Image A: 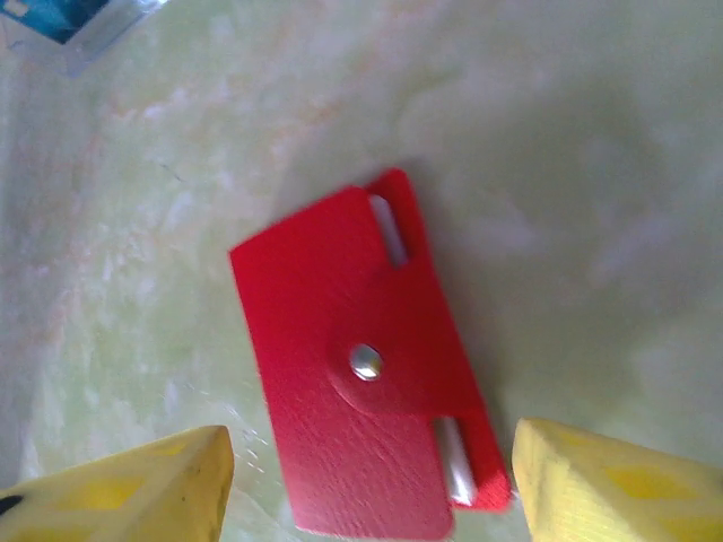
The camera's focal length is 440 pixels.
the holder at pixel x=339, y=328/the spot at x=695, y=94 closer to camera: the spot at x=695, y=94
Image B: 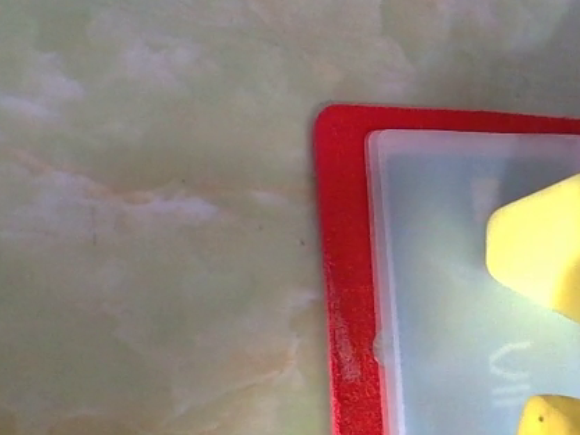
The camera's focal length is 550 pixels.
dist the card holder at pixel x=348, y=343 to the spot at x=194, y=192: 47 millimetres
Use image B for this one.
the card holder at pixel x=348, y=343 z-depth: 121 millimetres
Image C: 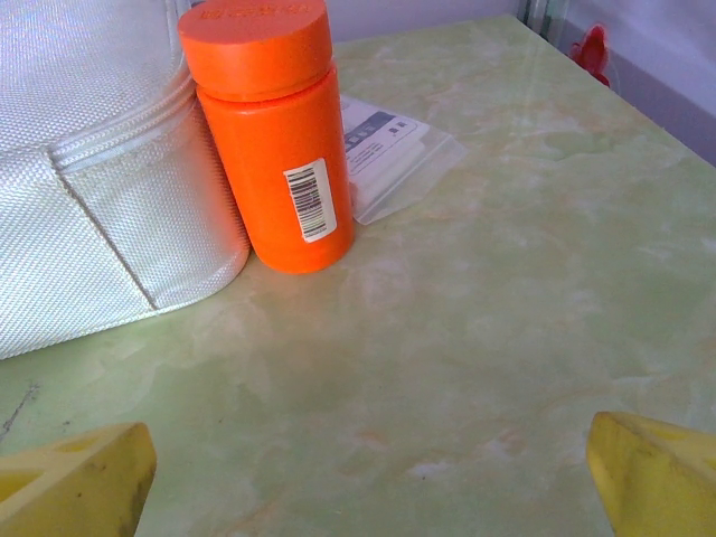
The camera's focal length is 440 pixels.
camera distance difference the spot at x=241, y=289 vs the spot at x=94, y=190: 58 millimetres
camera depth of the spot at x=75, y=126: 142 millimetres
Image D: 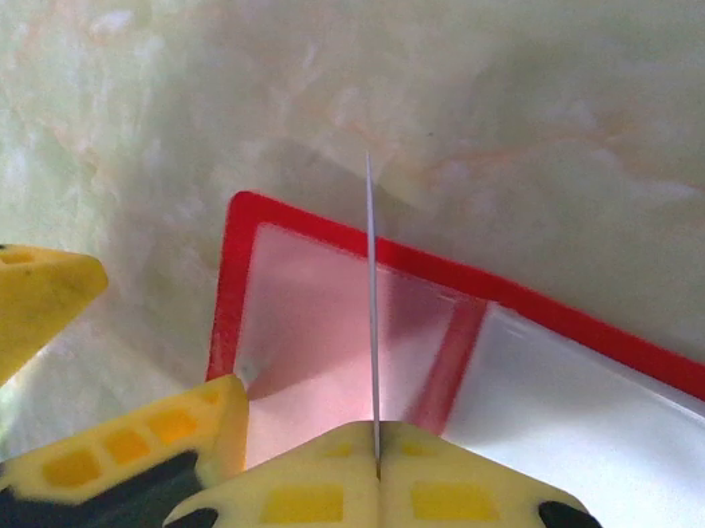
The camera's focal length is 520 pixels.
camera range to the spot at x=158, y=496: 113 millimetres
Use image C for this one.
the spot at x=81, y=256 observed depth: 163 millimetres
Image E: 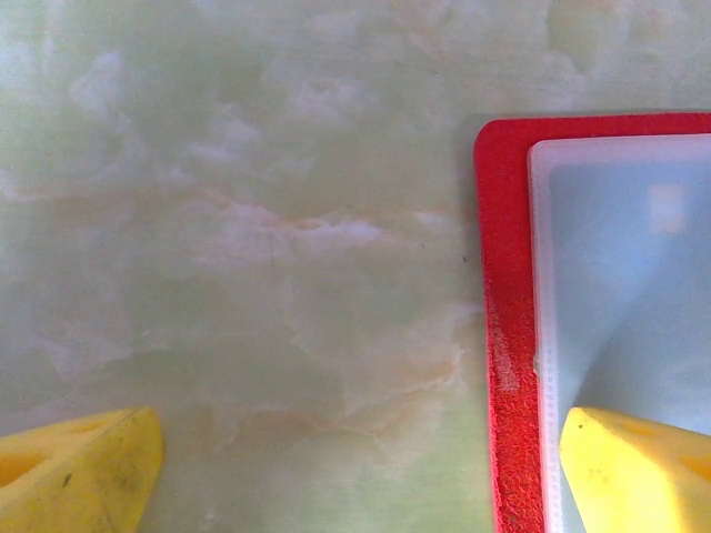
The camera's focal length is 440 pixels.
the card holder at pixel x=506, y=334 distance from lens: 99 millimetres
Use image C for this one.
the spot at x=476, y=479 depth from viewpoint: 147 millimetres
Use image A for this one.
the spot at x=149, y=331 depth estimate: 227 millimetres
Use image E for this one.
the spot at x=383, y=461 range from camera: 97 millimetres
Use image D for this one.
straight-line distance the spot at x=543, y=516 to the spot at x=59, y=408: 273 millimetres
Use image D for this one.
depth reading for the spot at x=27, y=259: 199 millimetres
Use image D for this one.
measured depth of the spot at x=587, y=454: 117 millimetres
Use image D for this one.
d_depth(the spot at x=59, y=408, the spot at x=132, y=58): 63 millimetres
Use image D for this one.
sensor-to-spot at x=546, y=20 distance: 114 millimetres
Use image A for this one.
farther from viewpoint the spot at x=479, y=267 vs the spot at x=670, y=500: the spot at x=479, y=267
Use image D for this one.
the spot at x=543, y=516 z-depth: 61 millimetres
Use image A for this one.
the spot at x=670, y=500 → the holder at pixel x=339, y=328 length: 95 millimetres
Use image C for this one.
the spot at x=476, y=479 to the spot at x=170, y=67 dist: 184 millimetres
